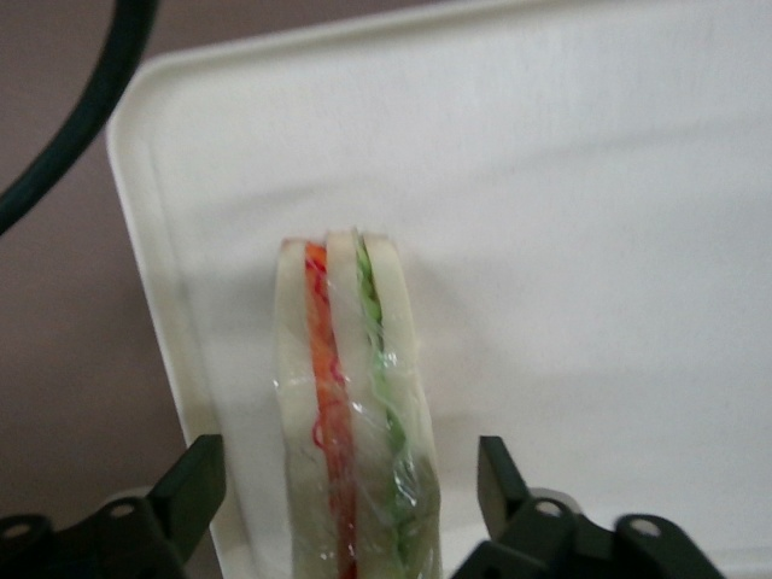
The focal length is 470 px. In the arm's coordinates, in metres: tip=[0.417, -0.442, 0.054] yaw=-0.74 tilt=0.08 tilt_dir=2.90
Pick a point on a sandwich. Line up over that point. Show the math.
Sandwich: at (350, 410)
Where the gripper would land: (354, 445)
Error right in the picture ≈ 0.001 m
Error up in the picture ≈ 0.020 m
Picture right, in the arm's axes = (cos(yaw), sin(yaw)) = (cos(-0.74), sin(-0.74)) = (0.738, -0.674)
Picture up, in the arm's axes = (-sin(yaw), cos(yaw)) = (0.674, 0.738)
Move = error right × picture right + error up × picture up = 0.001 × (0.738, -0.674) + 0.020 × (0.674, 0.738) = (0.014, 0.014) m
Goal = tip + move = (0.417, -0.442) + (0.014, 0.014) = (0.431, -0.428) m
Distance to move = √(0.014² + 0.014²) = 0.01980 m
Lined up before moving (within 0.02 m)? 0.01980 < 0.02, so yes
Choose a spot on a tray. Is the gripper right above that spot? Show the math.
Tray: at (580, 193)
Where the gripper would land: (354, 445)
Error right in the picture ≈ 0.087 m
Error up in the picture ≈ 0.086 m
Picture right, in the arm's axes = (cos(yaw), sin(yaw)) = (cos(-0.74), sin(-0.74)) = (0.738, -0.674)
Picture up, in the arm's axes = (-sin(yaw), cos(yaw)) = (0.674, 0.738)
Move = error right × picture right + error up × picture up = 0.087 × (0.738, -0.674) + 0.086 × (0.674, 0.738) = (0.122, 0.005) m
Goal = tip + move = (0.417, -0.442) + (0.122, 0.005) = (0.539, -0.437) m
Distance to move = √(0.122² + 0.005²) = 0.122 m
Lined up (within 0.02 m)? 0.122 ≥ 0.02, so no
